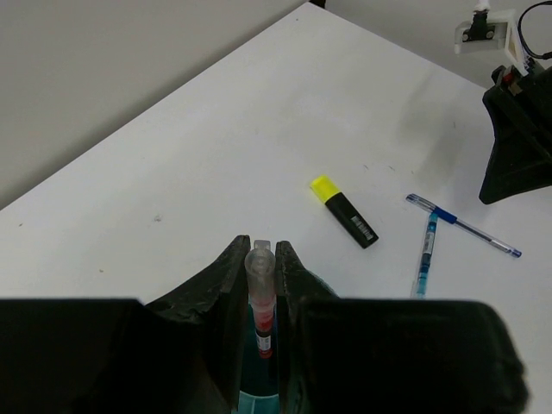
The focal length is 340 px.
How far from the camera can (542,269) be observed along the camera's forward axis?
0.407 metres

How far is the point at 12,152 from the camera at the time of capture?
0.366m

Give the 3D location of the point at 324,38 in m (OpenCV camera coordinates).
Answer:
(0.088, -0.312, 0.611)

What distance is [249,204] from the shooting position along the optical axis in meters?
0.419

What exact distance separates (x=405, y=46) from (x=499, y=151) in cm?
44.7

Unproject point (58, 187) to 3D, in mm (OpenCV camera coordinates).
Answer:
(-264, -27, 407)

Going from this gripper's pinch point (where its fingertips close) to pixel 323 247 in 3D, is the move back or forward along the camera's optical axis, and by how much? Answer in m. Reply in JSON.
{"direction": "forward", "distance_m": 0.249}

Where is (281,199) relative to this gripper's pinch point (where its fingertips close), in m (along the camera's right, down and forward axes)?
(0.013, -0.030, 0.277)

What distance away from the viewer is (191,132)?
47.1cm

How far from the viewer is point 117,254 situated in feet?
1.220

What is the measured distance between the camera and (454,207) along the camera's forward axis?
0.443 meters

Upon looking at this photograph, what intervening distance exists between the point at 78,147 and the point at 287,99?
0.301 meters

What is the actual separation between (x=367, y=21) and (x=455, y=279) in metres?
0.550

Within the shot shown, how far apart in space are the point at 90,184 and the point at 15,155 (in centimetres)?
8.0

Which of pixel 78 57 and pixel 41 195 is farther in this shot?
pixel 41 195

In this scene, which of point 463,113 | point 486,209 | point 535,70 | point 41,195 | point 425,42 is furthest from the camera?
point 425,42

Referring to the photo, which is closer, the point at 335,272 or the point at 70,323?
the point at 70,323

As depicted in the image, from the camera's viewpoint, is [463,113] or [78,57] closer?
[78,57]

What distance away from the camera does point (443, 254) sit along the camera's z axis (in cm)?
40.7

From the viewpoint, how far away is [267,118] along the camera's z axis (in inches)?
19.52

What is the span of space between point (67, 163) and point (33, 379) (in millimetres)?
482

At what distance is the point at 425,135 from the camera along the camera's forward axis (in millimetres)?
506

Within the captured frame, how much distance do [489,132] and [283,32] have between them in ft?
1.268

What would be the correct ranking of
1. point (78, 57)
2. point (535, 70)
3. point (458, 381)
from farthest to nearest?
point (78, 57) → point (535, 70) → point (458, 381)

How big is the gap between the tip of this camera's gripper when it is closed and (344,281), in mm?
252

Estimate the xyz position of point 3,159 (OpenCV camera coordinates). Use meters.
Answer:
(-0.296, -0.054, 0.364)

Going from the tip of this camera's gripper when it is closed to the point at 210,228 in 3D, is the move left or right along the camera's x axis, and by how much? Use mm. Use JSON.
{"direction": "left", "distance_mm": 71}
